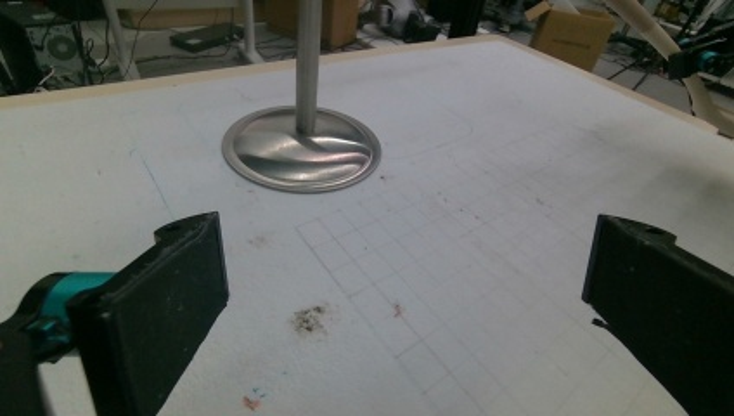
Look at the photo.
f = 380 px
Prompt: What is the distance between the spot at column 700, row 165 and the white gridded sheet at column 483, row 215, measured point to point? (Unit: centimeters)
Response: 32.9

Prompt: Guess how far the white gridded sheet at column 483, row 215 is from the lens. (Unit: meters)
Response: 0.321

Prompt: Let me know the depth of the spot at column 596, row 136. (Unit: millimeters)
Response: 466

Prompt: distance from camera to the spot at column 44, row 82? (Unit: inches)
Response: 49.4

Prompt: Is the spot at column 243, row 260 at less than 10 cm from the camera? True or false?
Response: false

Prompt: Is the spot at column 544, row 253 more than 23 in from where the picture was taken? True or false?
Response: false

